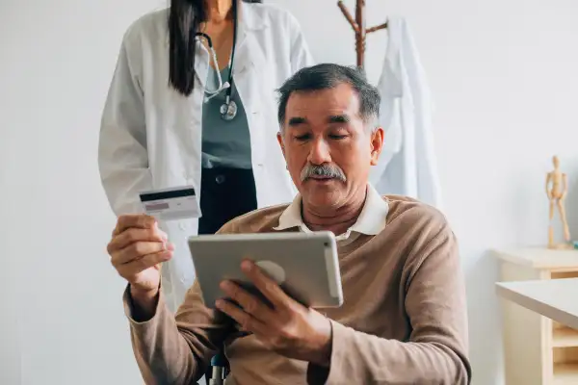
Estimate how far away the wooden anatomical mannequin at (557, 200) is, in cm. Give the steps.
Endpoints: (555, 155), (559, 248)
True size ≈ 36.3 cm
Apparent size = √((559 - 555)² + (248 - 155)²) = 93 px
Focal length ≈ 560 px
Depth = focal length × true size / apparent size = 560 × 36.3 / 93 = 218.6 cm
